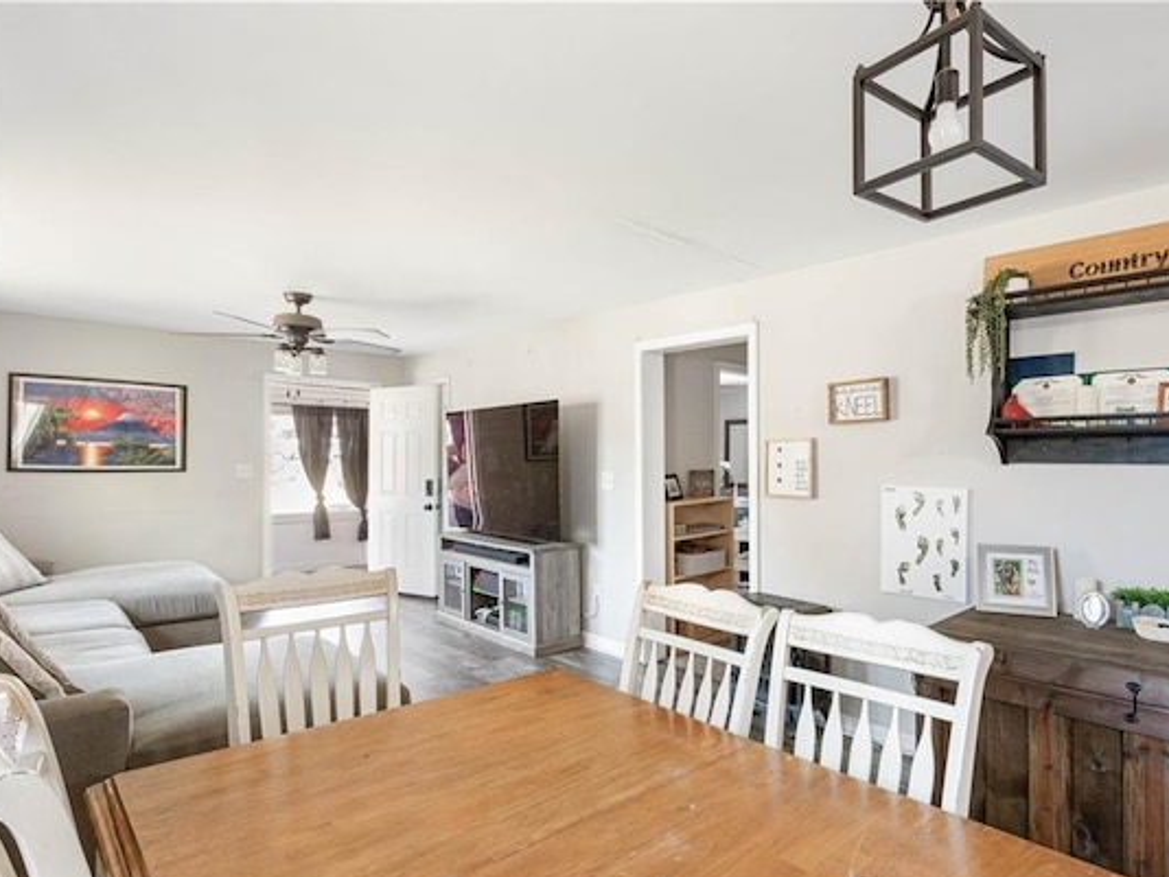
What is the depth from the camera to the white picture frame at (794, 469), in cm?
358.6
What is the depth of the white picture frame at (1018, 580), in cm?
269.9
